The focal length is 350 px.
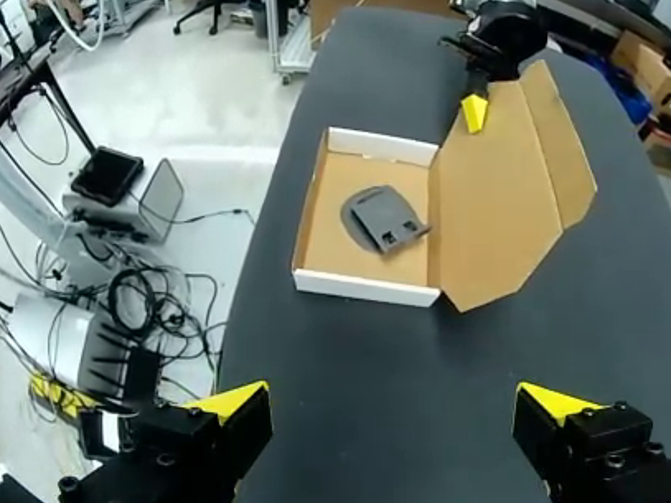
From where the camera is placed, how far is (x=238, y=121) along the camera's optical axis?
1.513 m

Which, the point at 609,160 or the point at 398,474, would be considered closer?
the point at 398,474

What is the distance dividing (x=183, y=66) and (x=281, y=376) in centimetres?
214.0

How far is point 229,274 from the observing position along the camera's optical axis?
107.9 centimetres

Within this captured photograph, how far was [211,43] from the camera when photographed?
191.2 centimetres

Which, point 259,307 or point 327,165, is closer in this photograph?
point 259,307

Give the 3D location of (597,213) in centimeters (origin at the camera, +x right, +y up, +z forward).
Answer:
(39.4, 6.1, 41.5)

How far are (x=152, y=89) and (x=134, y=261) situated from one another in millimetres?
1243

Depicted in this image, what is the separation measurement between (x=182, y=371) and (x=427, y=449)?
2.851 feet

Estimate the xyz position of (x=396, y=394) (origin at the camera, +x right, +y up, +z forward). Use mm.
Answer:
(56, -140, 313)

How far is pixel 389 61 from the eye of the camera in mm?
558

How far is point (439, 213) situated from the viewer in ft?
1.233

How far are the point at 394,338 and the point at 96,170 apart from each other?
3.792 ft

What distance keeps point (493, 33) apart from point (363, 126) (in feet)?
0.741

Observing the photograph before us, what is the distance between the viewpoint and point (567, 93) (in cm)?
55.8

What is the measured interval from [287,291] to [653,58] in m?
2.217

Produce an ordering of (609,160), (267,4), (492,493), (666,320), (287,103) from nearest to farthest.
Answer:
(492,493)
(666,320)
(609,160)
(267,4)
(287,103)

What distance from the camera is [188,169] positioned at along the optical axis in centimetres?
133.9

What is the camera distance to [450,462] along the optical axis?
27.9 cm

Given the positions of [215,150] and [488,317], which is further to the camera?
[215,150]

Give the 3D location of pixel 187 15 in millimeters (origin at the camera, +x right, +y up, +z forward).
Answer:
(-1217, 1781, 2038)

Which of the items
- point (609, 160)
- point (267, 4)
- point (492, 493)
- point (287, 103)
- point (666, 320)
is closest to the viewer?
point (492, 493)

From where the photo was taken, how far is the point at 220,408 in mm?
93
